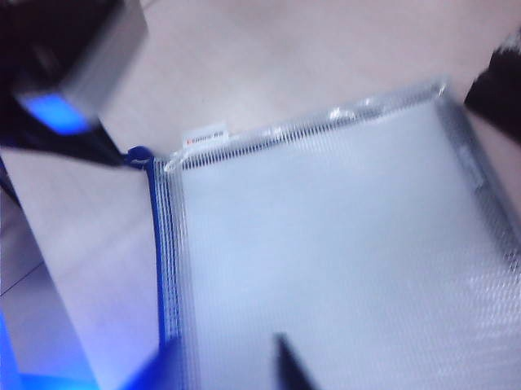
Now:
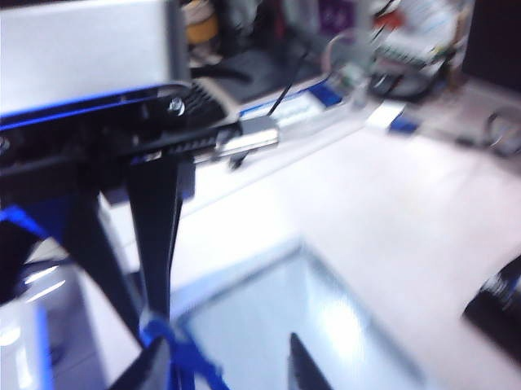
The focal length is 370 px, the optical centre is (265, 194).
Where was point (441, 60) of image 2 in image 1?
out of view
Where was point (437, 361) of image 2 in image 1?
[431, 161]
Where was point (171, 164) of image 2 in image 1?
moved
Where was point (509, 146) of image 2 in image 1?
out of view
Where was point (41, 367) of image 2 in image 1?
out of view
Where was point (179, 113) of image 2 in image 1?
moved
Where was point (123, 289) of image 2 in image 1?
moved
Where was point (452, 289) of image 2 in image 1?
[457, 68]
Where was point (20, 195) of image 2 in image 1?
moved
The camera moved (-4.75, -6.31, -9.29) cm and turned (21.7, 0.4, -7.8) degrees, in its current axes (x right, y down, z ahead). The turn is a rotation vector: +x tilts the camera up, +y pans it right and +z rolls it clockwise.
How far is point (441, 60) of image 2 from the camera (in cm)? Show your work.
Match in image 1: out of view, so can't triangulate
Estimated depth ~ 63.3 cm
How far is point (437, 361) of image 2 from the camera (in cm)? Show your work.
Match in image 1: (431, 161)
Lens distortion: small
Without the rotation = (431, 161) rotated by (-21.7, -0.4, 7.8) degrees = (429, 328)
Parallax in y = 328 - 361 = -33 px
Pixels from centre = 328 - 194 = 134 px
Depth = (focal length * move down - pixels from centre * move ahead) / parallax = (370 * (-6.31) - 134 * (-9.29)) / (-33) = (-2334.7 - (-1244.86)) / (-33) = -1089.84 / (-33) = 33.0 cm
